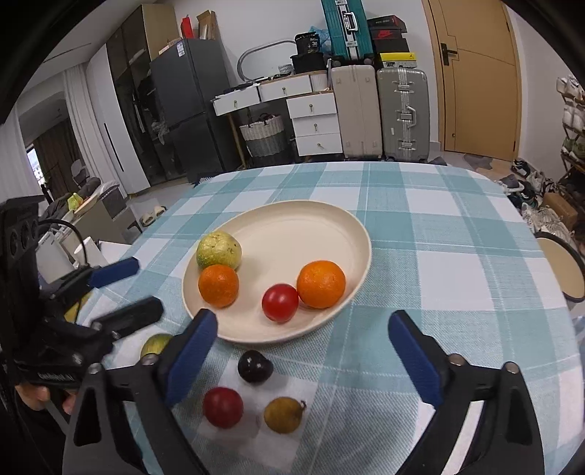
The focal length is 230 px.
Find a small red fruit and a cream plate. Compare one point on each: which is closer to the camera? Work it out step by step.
Small red fruit: at (279, 302), depth ≈ 16.6 cm
Cream plate: at (292, 226), depth ≈ 27.6 cm
Comparison: 16.6 < 27.6
Closer: small red fruit
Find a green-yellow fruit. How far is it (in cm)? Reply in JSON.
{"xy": [218, 250], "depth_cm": 20.9}
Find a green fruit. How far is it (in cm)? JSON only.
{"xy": [155, 346], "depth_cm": 13.1}
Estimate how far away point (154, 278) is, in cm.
26.6
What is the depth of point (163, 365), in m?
0.060
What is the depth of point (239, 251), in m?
0.226
